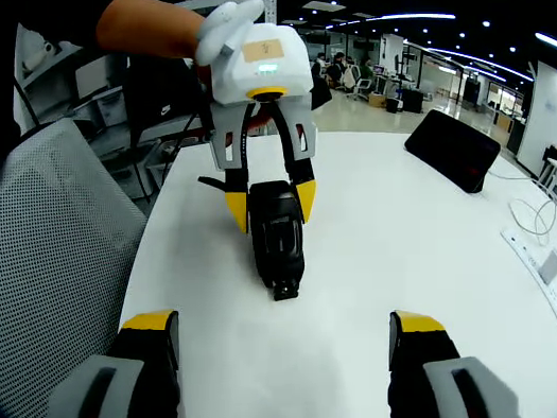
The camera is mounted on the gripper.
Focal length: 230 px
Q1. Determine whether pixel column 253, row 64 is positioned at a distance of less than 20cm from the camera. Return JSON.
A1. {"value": true}

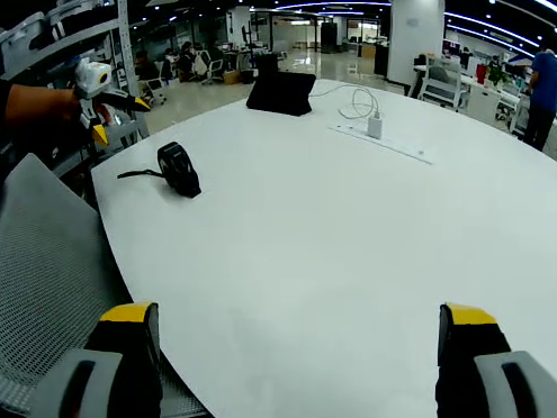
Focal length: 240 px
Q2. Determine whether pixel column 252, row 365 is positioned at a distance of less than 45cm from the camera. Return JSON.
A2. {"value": true}

